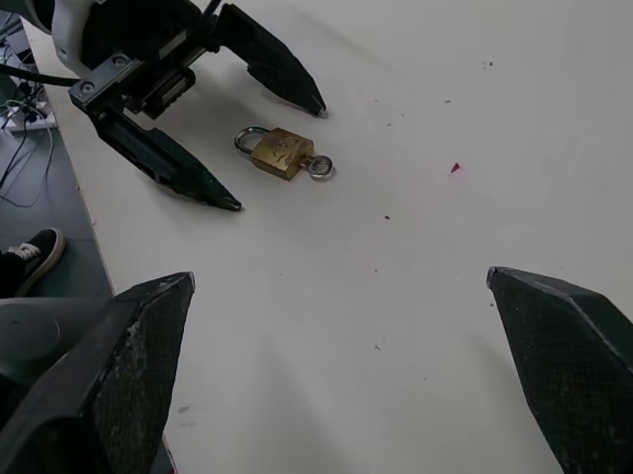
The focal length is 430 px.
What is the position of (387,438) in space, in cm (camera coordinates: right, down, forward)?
(2.4, 6.8, 14.3)

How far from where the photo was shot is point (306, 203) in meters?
0.21

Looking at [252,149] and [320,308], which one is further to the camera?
[252,149]

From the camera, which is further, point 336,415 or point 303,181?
point 303,181

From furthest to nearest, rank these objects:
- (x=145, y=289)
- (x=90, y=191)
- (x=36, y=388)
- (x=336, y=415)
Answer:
(x=90, y=191), (x=336, y=415), (x=145, y=289), (x=36, y=388)

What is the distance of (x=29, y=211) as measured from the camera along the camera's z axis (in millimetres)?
1104

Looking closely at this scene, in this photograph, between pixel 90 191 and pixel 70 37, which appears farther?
pixel 90 191

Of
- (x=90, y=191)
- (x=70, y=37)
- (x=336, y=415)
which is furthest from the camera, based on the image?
(x=90, y=191)

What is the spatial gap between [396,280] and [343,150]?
3.25 inches

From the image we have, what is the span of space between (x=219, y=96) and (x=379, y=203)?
0.13 m

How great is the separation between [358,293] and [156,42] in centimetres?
14.8

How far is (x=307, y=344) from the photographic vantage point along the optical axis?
0.17 metres

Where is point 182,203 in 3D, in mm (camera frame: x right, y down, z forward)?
(-69, -17, 219)

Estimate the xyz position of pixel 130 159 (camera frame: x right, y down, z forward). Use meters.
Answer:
(-0.088, -0.037, 0.200)

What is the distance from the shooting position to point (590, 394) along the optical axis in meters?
0.07

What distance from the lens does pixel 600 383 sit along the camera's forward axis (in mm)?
67

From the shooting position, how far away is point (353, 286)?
0.589ft

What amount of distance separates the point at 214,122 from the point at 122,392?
0.21m

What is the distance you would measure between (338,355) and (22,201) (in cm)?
126.3

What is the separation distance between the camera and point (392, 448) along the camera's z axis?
141 mm

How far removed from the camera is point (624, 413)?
62 millimetres

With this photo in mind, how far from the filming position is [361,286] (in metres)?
0.18
